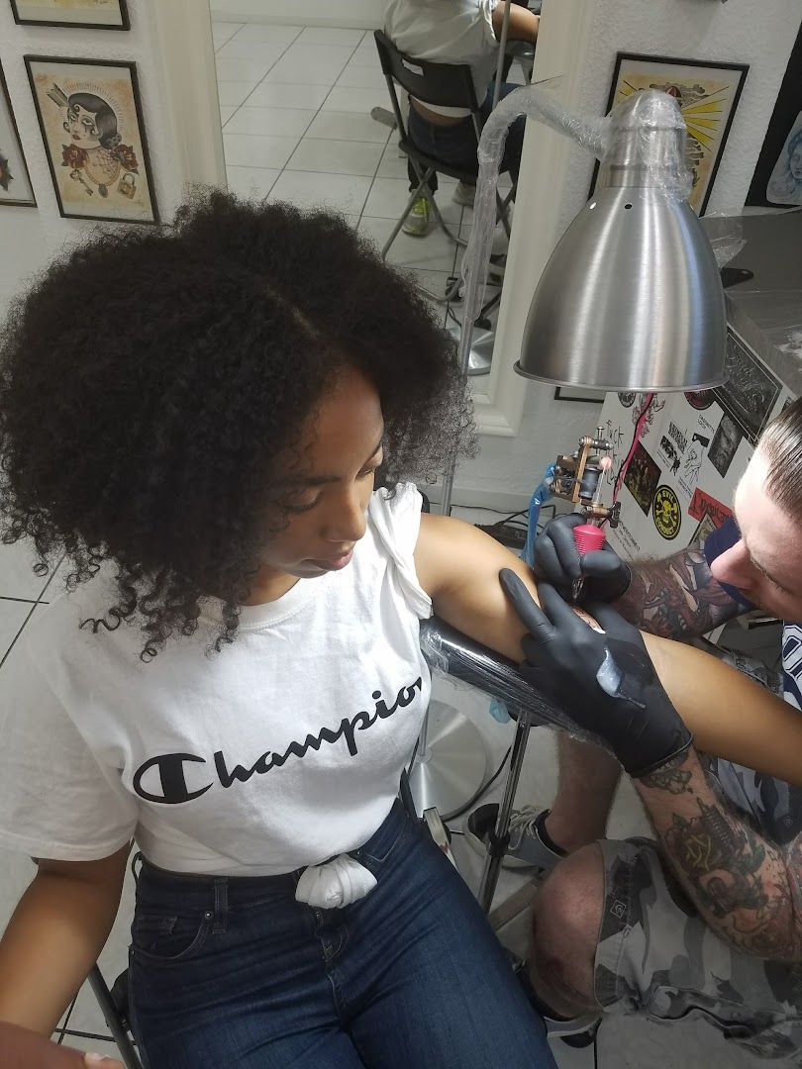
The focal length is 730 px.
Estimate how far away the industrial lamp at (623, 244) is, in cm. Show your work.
Edges: (638, 91), (638, 392)
Physical span ≈ 28.2 cm
Span in pixels = 392 − 91 = 301 px
Distance = focal length × physical span / span in pixels = 730 × 28.2 / 301 = 68.4 cm
